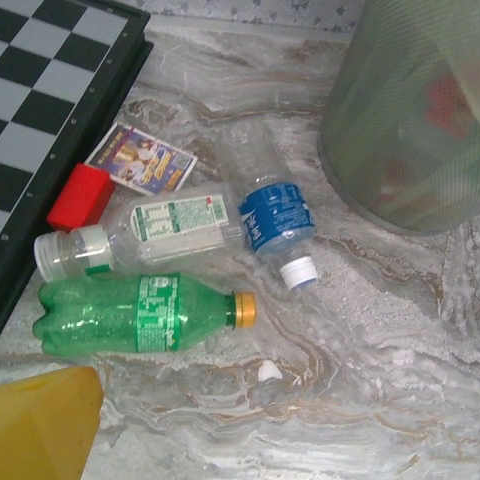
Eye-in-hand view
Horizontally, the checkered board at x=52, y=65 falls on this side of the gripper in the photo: left
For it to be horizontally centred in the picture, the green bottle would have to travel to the right.
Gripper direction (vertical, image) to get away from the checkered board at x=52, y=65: down.
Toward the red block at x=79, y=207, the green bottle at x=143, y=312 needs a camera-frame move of 7 cm left, 8 cm up and 5 cm forward.
